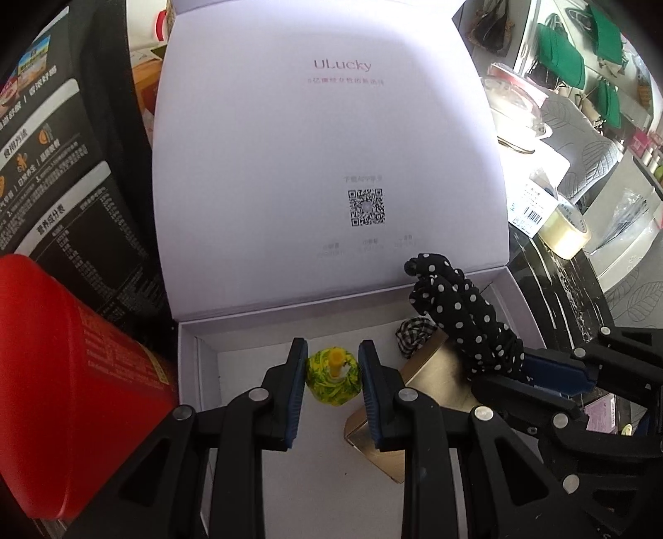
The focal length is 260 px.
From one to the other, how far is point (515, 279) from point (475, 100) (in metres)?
0.188

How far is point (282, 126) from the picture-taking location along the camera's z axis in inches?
4.34

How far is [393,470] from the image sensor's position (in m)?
0.103

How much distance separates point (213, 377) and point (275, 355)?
46mm

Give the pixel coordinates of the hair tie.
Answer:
[459, 311]

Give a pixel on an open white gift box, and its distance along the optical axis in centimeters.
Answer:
(198,373), 12.5 centimeters

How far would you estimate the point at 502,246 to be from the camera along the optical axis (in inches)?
5.89

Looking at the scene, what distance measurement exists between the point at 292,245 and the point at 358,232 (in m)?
0.034

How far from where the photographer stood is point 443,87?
0.119 m

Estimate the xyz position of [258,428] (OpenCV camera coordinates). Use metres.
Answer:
(-0.022, 0.045, 0.066)

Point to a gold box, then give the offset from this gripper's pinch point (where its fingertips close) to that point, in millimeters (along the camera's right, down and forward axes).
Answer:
(438, 373), offset (55, 12, -16)

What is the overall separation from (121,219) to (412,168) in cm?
16.1

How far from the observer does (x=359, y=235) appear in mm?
128

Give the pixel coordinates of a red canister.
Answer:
[62,394]

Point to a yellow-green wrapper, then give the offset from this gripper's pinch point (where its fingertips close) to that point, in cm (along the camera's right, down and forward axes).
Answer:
[331,377], offset (0.1, 0.6, -3.0)

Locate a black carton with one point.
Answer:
(62, 187)

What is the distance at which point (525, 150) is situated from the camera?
0.463 feet

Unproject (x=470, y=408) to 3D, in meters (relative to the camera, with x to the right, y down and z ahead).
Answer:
(0.073, 0.066, 0.105)

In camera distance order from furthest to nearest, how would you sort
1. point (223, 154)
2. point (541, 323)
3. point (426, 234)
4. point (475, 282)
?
point (541, 323) → point (475, 282) → point (426, 234) → point (223, 154)

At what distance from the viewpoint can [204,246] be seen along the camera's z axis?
11.4 cm

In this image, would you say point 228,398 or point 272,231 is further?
point 228,398

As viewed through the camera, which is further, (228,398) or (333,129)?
(228,398)

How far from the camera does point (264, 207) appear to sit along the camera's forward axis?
0.383 ft
